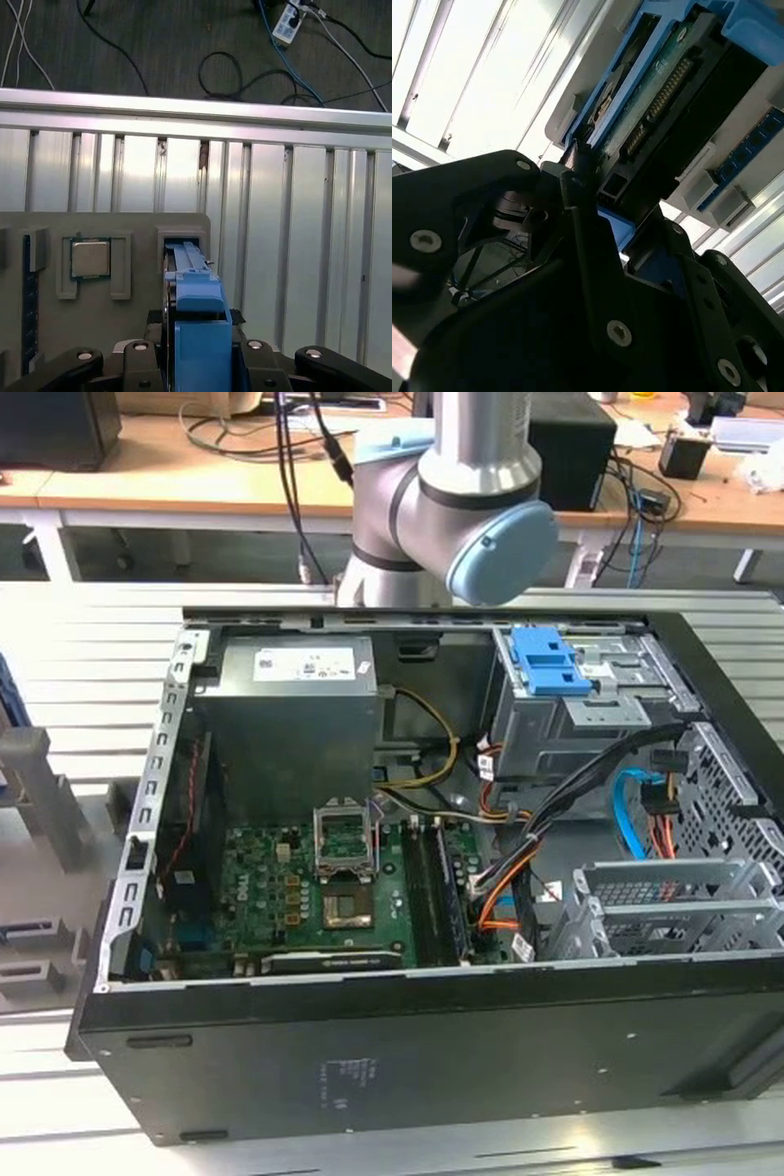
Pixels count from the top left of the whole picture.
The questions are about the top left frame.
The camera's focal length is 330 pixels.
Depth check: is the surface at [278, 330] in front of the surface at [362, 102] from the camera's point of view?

yep

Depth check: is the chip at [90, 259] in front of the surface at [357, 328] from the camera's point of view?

yep

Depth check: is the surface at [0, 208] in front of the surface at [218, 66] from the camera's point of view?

yep

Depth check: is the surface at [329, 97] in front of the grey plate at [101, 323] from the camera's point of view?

nope

